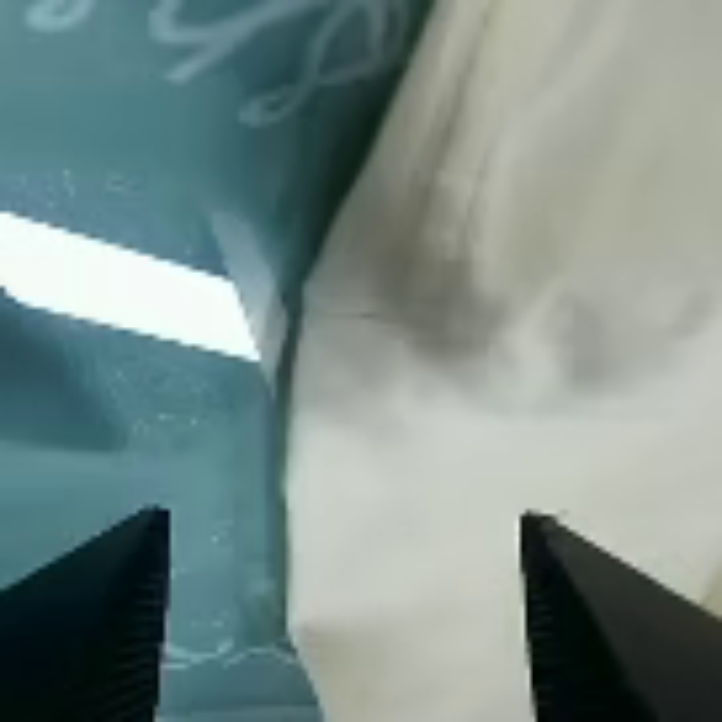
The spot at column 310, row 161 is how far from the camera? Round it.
6 inches
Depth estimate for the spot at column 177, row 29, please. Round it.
5 inches
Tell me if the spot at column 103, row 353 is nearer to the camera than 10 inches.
yes
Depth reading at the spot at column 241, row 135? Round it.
5 inches
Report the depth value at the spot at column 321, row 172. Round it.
6 inches
